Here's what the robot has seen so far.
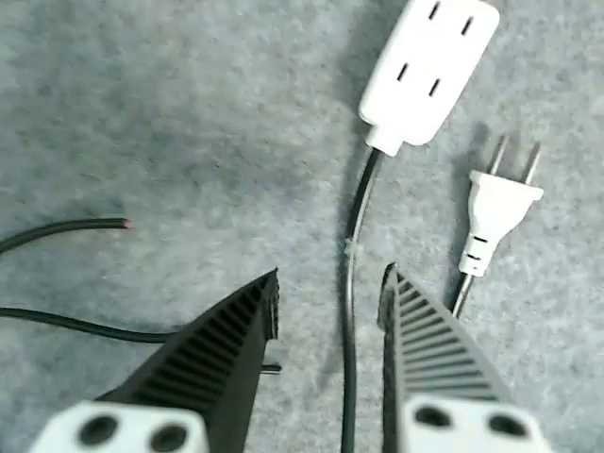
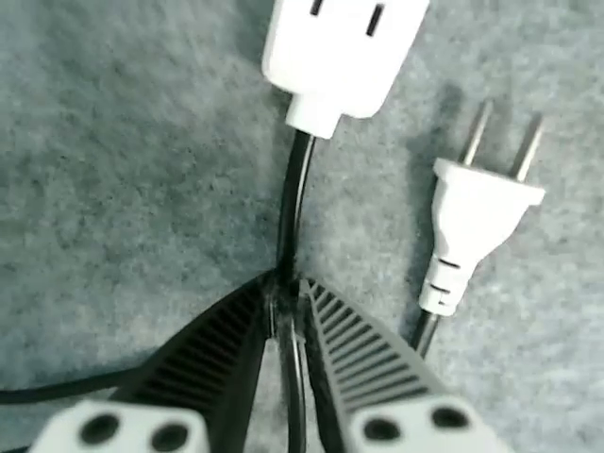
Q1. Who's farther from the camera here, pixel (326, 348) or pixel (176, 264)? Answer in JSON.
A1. {"estimate": "pixel (176, 264)"}

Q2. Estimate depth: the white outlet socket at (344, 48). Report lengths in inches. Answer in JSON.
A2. {"estimate_in": 4.1}

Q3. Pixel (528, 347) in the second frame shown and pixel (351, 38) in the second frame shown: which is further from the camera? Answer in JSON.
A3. {"estimate": "pixel (528, 347) in the second frame shown"}

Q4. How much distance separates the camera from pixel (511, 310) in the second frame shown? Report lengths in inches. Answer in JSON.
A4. {"estimate_in": 5.1}

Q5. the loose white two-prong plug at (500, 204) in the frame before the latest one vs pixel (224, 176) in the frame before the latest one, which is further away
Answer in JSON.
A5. {"estimate": "pixel (224, 176) in the frame before the latest one"}

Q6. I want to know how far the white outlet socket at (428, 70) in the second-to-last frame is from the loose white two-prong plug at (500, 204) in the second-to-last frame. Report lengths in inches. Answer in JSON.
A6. {"estimate_in": 2.4}

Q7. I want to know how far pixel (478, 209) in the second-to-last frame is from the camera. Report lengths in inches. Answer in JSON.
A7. {"estimate_in": 6.9}

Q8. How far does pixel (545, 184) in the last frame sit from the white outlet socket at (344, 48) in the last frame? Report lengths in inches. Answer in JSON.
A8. {"estimate_in": 2.6}

